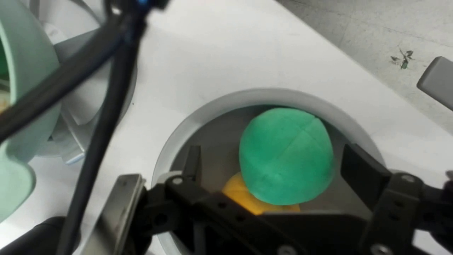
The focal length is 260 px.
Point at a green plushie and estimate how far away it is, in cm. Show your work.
Pixel: (285, 146)
Edges: (284, 108), (288, 204)
Apparent size = sqrt((288 - 284)**2 + (204 - 108)**2) = 96 px
Real size ~ 5.7 cm
Distance = focal length * real size / apparent size = 260 * 5.7 / 96 = 15.4 cm
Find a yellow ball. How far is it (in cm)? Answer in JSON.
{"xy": [235, 190], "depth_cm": 17.3}
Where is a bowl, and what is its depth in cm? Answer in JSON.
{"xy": [32, 60], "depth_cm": 11.8}
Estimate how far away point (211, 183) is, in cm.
19.3
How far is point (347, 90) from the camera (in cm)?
16.7
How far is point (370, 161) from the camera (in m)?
0.133
